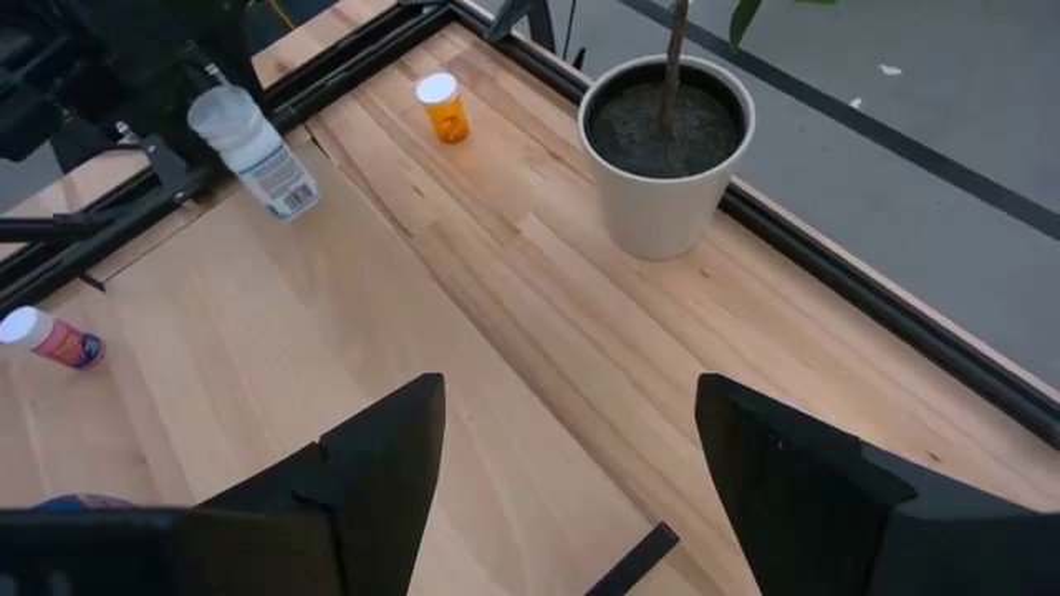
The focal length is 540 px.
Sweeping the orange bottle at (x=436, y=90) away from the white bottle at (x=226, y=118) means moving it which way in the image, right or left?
right

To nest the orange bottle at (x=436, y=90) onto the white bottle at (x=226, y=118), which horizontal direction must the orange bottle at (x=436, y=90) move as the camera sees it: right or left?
left

